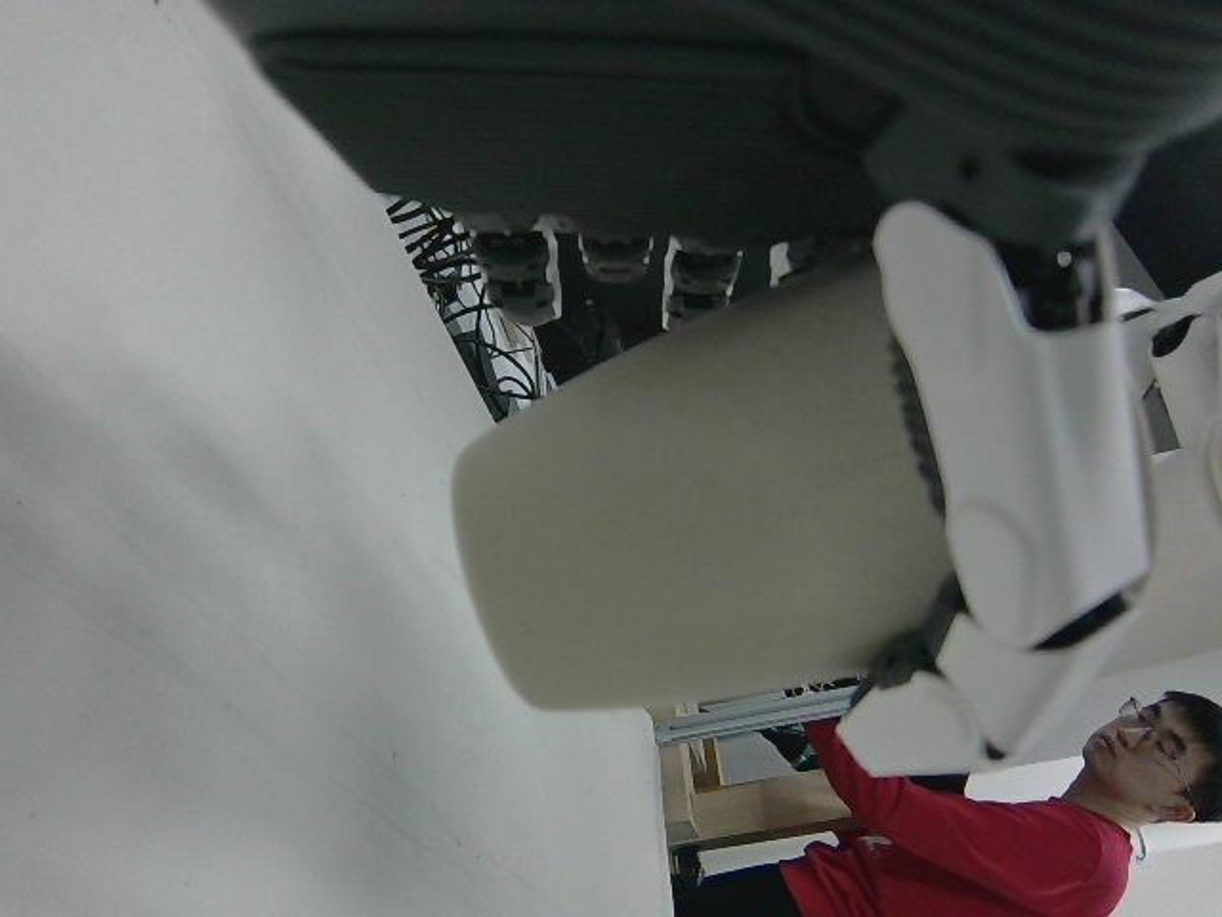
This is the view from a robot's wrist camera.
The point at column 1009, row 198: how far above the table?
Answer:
9.0in
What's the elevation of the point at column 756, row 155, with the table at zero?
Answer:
8.3in
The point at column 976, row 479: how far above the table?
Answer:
8.8in
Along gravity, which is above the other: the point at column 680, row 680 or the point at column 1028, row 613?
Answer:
the point at column 1028, row 613
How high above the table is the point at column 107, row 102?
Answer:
0.0in
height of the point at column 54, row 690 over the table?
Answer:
0.0in
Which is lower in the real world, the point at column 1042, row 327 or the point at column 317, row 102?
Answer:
the point at column 317, row 102
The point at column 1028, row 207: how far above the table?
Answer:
9.0in
